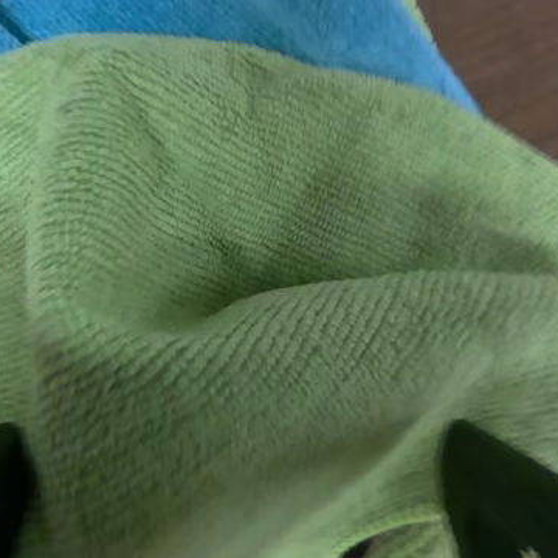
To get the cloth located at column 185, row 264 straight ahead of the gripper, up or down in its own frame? up
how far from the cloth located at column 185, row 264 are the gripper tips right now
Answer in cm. approx. 3.8 centimeters
